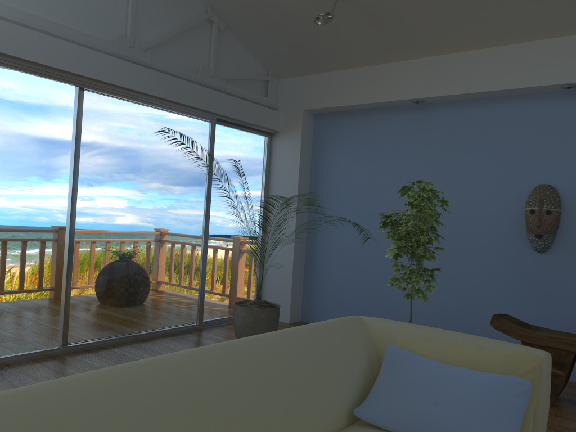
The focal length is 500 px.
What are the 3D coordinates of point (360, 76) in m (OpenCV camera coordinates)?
(0.68, -1.32, 4.72)

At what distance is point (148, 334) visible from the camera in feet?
13.7

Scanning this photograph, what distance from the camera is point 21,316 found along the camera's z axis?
3.36 metres

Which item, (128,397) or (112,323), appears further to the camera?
(112,323)

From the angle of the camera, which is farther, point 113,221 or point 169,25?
point 169,25

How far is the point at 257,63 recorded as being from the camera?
5.14m

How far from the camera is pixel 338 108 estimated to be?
4947mm

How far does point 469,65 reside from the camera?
4.10 m

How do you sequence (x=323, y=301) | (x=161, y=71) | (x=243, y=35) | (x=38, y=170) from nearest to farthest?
(x=38, y=170)
(x=161, y=71)
(x=243, y=35)
(x=323, y=301)

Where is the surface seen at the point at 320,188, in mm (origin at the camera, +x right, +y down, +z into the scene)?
(337, -284, 5192)

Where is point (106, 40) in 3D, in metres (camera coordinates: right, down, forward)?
(-1.38, -1.33, 3.78)

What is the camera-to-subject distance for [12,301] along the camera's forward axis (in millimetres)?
3309

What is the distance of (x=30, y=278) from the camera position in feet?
11.1

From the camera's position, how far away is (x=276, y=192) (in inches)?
208

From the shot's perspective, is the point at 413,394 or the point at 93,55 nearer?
the point at 413,394

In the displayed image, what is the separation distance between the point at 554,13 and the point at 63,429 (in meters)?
3.88

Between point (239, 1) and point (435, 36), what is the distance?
5.56 feet

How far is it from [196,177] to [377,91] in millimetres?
1839

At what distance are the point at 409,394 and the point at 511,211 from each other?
2.72m

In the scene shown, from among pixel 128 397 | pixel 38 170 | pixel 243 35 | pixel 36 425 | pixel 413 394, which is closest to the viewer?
pixel 36 425

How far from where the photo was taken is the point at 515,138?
4.04 m

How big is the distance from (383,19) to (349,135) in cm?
124

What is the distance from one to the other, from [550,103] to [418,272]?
176cm
